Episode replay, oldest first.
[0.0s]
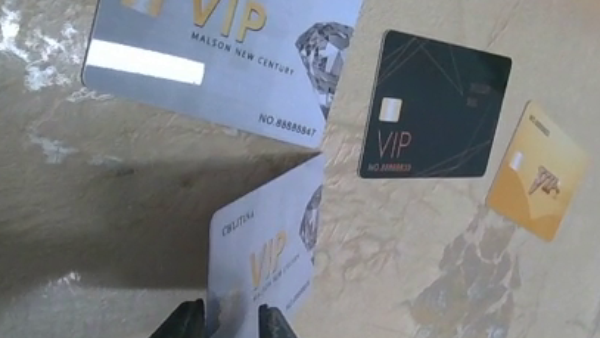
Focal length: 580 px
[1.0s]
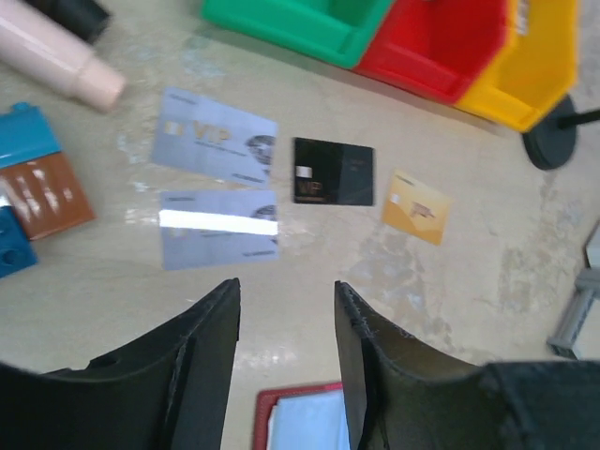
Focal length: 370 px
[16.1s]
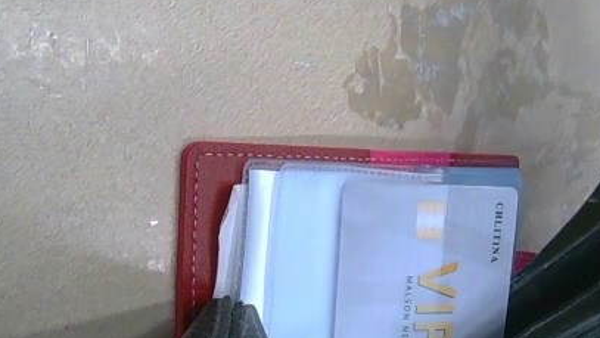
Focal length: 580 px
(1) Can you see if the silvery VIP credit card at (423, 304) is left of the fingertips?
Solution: No
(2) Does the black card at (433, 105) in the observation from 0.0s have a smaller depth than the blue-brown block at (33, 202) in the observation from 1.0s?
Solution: No
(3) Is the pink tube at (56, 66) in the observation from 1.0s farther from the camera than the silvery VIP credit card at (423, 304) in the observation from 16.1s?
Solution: Yes
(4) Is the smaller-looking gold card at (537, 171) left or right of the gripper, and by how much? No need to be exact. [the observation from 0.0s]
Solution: Right by 0.15 m
